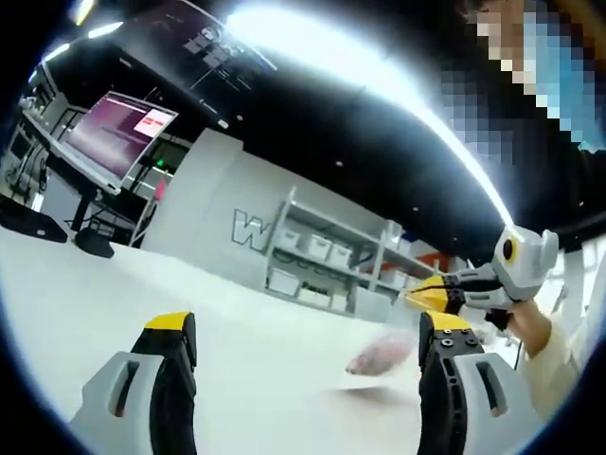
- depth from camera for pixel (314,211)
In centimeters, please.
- Pixel (314,211) sits about 273 centimeters away.
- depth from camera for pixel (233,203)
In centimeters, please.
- Pixel (233,203) sits about 297 centimeters away.
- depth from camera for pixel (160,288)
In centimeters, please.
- Pixel (160,288) sits about 29 centimeters away.
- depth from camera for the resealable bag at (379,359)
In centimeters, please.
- The resealable bag at (379,359) sits about 15 centimeters away.
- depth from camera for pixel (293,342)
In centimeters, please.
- Pixel (293,342) sits about 33 centimeters away.
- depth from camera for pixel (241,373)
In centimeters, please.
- Pixel (241,373) sits about 15 centimeters away.
